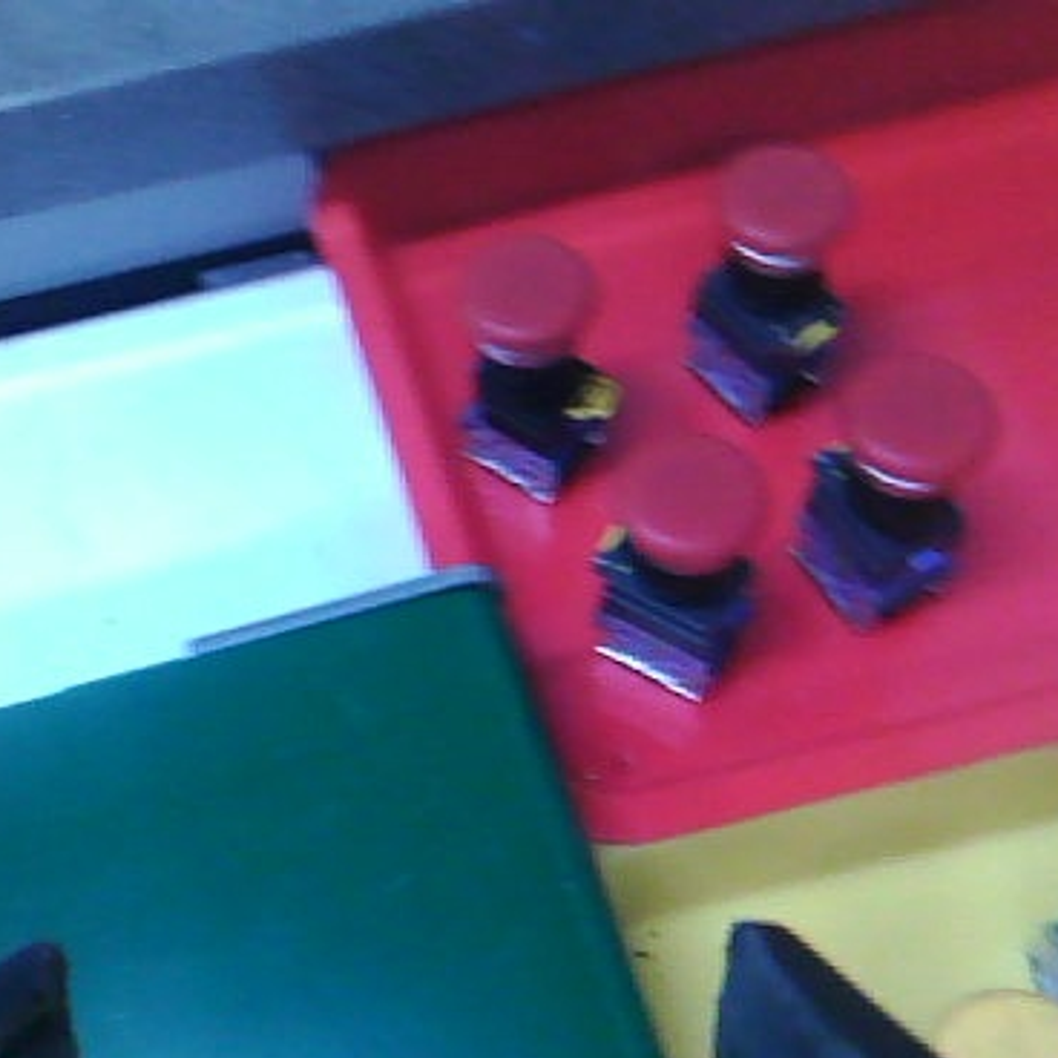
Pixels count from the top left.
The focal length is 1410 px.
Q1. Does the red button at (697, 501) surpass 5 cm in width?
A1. No

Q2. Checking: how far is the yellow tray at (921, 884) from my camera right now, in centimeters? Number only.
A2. 37.3

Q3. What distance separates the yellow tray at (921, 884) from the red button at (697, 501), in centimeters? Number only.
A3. 12.1

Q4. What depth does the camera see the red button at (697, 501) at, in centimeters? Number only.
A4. 34.1

